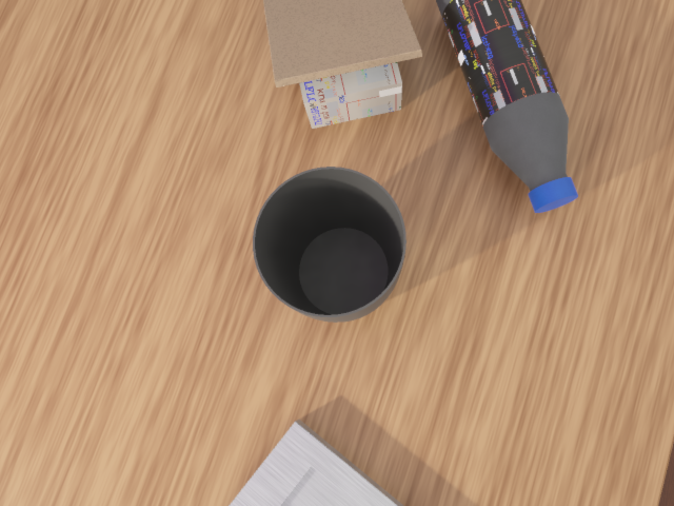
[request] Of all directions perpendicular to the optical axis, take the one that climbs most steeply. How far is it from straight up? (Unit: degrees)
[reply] 78°
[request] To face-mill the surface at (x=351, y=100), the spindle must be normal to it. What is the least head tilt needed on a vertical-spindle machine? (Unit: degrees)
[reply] 90°
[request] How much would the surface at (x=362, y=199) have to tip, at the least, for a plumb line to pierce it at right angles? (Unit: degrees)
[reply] 86°
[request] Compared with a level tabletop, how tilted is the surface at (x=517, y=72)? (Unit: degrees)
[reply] 3°
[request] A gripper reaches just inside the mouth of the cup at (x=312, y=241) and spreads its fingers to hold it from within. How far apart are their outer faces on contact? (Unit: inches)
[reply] 3.1 inches
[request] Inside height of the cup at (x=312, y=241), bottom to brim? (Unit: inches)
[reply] 4.1 inches
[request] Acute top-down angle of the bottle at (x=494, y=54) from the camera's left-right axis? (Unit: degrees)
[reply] 73°
